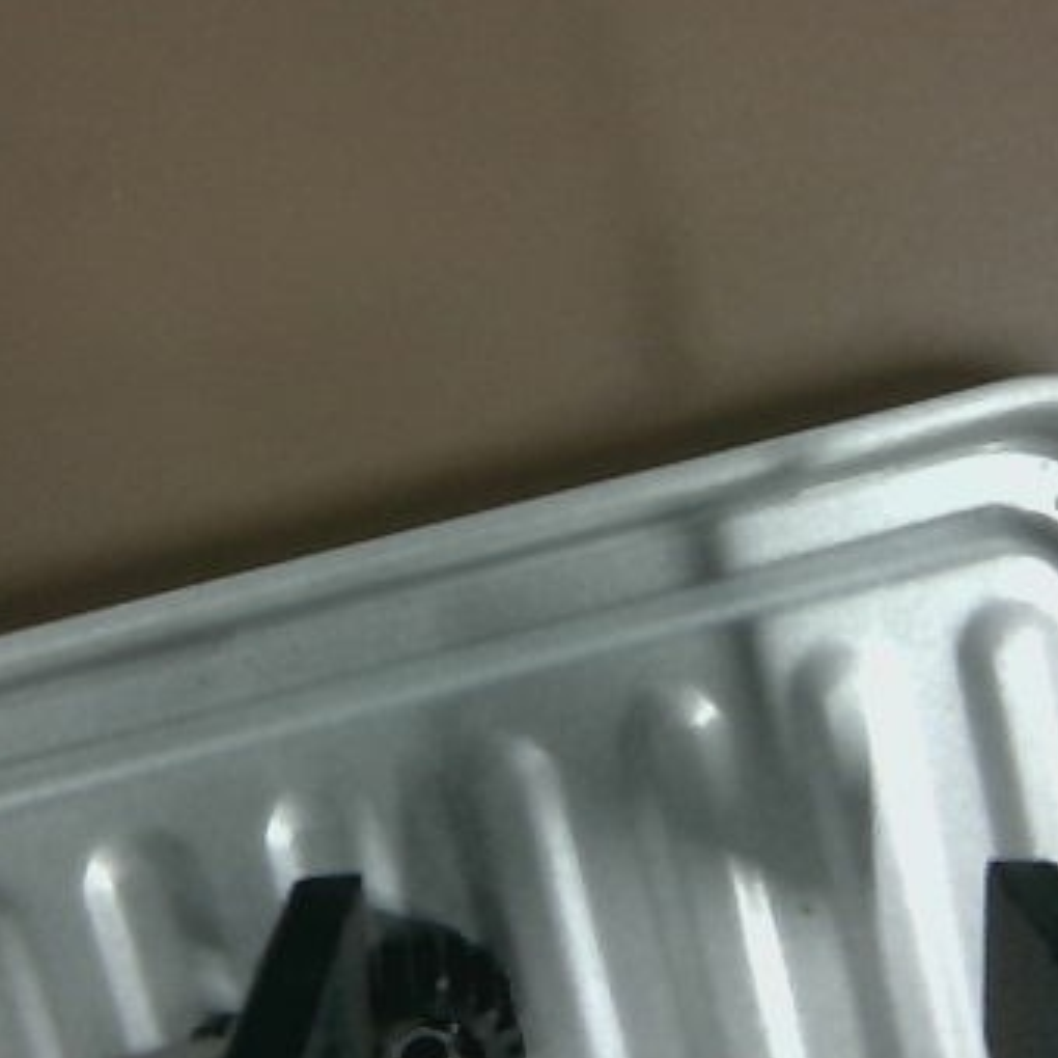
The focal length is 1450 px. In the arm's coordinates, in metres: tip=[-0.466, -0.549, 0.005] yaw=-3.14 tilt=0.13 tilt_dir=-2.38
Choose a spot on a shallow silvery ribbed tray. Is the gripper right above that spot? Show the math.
Shallow silvery ribbed tray: pixel (496, 552)
Spot straight below the gripper: (665, 914)
Gap right in the picture: about -0.019 m
Gap up in the picture: about 0.043 m
Picture right, in the arm's axes = (cos(yaw), sin(yaw)) = (cos(-3.14), sin(-3.14)) = (-1.000, -0.002)
Picture up, in the arm's axes = (-sin(yaw), cos(yaw)) = (0.002, -1.000)
Move = gap right * picture right + gap up * picture up = -0.019 * (-1.000, -0.002) + 0.043 * (0.002, -1.000) = (0.019, -0.043) m
Target = tip + move = (-0.466, -0.549) + (0.019, -0.043) = (-0.447, -0.592) m
Length of the move = sqrt(0.019^2 + (-0.043)^2) = 0.047 m
Lined up (within 0.02 m)? 0.047 >= 0.02, so no
